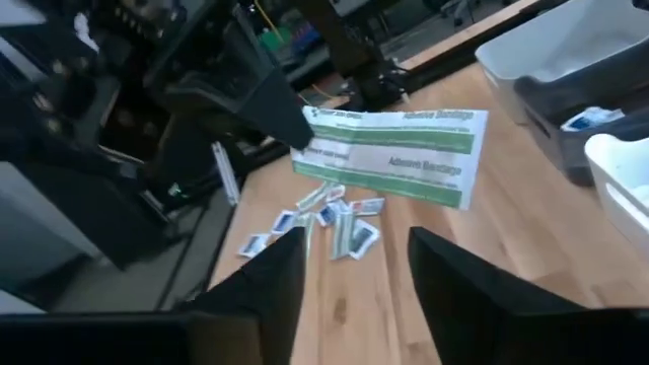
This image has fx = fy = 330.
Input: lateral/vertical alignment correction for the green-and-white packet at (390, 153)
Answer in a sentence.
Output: In its own frame, the gripper should go toward the green-and-white packet at (390, 153) by 14 mm right and 19 mm up.
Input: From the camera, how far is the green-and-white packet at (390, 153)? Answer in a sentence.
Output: The green-and-white packet at (390, 153) has a depth from the camera of 134 mm.
